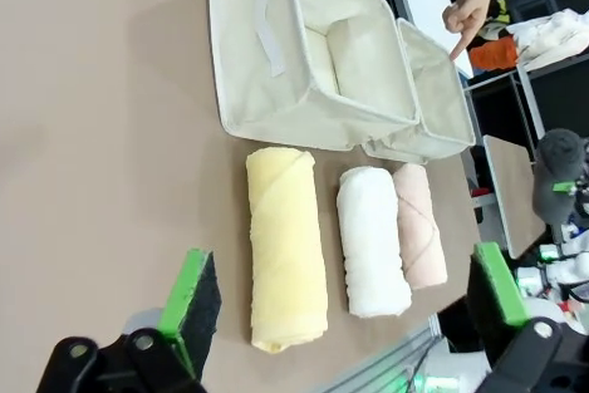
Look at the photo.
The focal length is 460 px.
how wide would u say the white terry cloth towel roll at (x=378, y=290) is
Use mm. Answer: 76mm
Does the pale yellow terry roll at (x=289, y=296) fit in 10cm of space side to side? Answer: Yes
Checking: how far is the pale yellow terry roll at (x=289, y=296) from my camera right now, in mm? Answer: 428mm
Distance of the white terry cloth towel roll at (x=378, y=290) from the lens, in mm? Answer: 570mm
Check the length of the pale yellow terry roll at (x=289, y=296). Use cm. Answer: 21.1cm
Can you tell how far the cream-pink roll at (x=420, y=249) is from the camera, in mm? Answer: 728mm
